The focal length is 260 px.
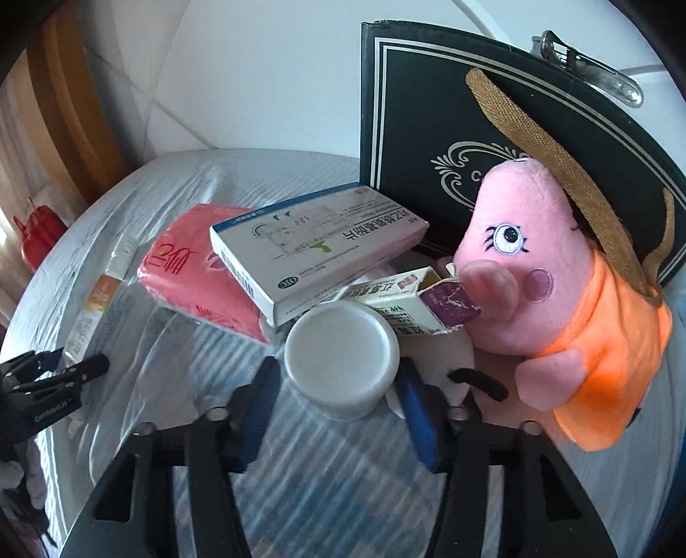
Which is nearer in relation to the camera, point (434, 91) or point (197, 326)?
point (434, 91)

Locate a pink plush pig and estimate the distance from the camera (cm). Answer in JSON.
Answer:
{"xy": [536, 292], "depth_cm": 10.5}

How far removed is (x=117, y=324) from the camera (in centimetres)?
18.3

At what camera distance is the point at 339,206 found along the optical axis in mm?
164

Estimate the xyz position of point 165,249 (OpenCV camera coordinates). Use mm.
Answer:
(-128, -30, 164)

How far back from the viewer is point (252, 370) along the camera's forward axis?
0.166 meters

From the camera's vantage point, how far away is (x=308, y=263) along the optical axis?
12.9cm

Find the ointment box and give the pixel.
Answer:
(92,313)

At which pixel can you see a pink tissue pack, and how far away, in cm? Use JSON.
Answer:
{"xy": [189, 275], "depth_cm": 15.3}

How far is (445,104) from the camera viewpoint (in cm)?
11.4

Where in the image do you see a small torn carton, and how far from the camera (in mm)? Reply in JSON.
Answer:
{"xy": [412, 301], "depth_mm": 95}

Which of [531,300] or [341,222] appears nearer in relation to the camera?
[531,300]

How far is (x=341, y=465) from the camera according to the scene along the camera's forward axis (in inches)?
5.34

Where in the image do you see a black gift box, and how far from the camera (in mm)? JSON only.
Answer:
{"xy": [429, 107], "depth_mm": 120}

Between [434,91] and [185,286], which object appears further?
[185,286]

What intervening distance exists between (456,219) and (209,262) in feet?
0.559

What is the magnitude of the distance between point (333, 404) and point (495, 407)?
0.127 metres

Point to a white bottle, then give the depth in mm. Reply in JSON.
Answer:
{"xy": [341, 356], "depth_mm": 99}

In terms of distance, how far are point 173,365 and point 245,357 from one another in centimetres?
6.3

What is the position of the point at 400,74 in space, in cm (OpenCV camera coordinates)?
(3.5, -12.3, 11.1)

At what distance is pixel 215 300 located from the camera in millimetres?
146

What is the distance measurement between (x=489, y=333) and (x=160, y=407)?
222 mm

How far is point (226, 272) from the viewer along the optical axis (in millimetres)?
152
